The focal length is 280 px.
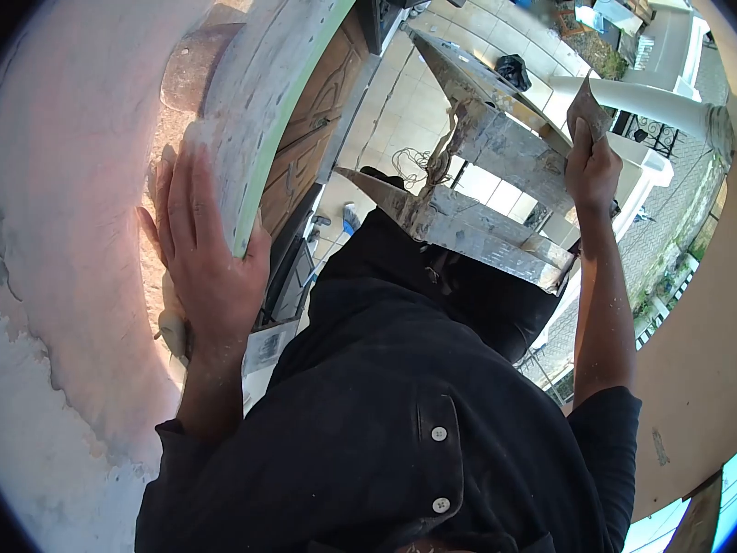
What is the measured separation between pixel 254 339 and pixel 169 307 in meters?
1.078

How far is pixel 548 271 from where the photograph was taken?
38.8 centimetres

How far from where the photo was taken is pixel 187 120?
0.173 meters

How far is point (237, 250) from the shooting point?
0.785 ft

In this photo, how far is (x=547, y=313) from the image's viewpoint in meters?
0.481

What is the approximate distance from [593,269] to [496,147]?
7.78 inches

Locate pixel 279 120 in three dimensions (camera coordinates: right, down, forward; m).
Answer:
(-0.071, -0.123, 0.191)

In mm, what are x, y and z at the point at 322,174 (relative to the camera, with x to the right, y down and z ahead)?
(-456, -1000, 2616)

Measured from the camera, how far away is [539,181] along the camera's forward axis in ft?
0.992

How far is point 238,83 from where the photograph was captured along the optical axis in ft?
0.546

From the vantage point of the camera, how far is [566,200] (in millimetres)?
314

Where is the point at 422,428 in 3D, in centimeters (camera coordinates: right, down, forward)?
(4.0, 11.4, 18.7)

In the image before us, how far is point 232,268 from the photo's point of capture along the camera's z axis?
0.207m

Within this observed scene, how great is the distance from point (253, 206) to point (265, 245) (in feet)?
0.135

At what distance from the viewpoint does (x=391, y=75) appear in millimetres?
2060
